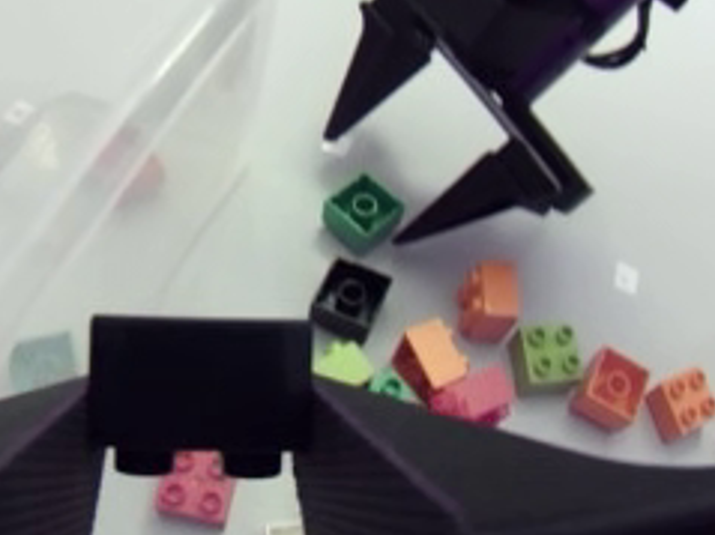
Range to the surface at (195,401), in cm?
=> Roughly 10 cm from the viewpoint.
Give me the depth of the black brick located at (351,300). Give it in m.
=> 0.34 m from the camera.
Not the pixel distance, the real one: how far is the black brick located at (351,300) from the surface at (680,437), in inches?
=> About 8 in apart.
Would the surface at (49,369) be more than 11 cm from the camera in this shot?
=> yes
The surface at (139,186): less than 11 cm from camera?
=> no
